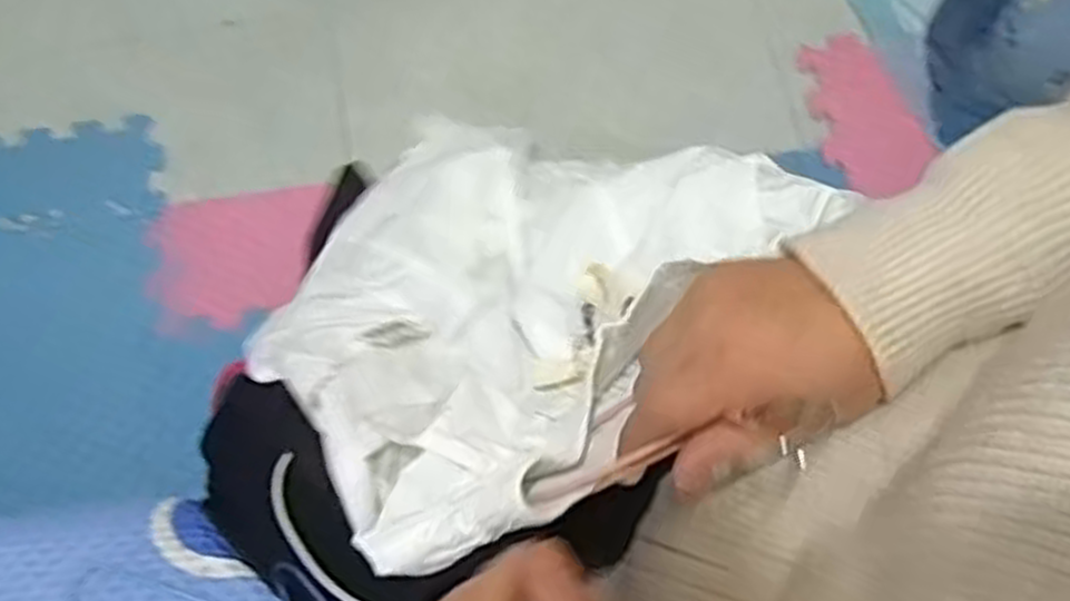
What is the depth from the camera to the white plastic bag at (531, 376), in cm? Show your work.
Edges: (764, 154), (376, 576)
True size across the line of sight: about 35.2 cm
Size in pixels = sqrt((764 - 376)^2 + (576 - 154)^2) = 573 px
Focal length: about 880 px
Distance = focal length * true size / size in pixels = 880 * 35.2 / 573 = 54.1 cm
